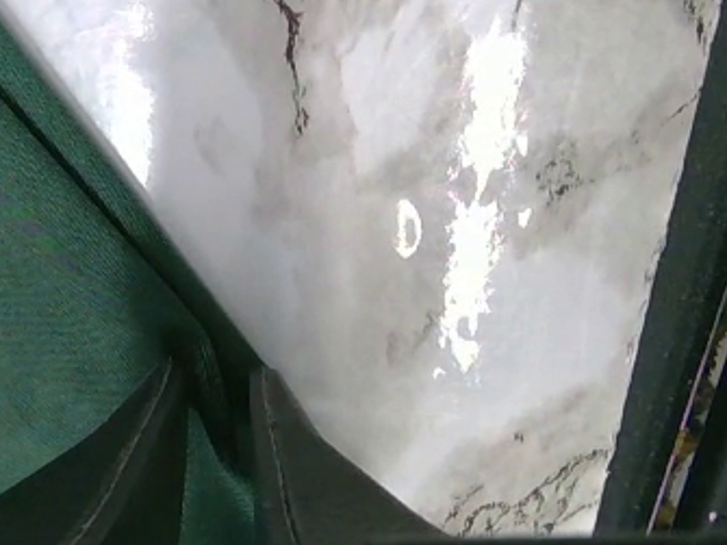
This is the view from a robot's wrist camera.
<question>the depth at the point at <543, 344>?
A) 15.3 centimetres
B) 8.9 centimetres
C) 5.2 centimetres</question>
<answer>A) 15.3 centimetres</answer>
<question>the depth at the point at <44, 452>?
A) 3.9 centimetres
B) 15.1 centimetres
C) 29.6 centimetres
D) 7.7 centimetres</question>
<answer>B) 15.1 centimetres</answer>
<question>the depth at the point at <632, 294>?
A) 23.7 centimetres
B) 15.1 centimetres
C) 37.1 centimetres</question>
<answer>B) 15.1 centimetres</answer>
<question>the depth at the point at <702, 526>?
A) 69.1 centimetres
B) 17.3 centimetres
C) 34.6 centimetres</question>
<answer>B) 17.3 centimetres</answer>
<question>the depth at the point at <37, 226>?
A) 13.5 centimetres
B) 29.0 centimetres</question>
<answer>A) 13.5 centimetres</answer>
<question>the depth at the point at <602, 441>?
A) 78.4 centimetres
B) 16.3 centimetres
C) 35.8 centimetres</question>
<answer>B) 16.3 centimetres</answer>
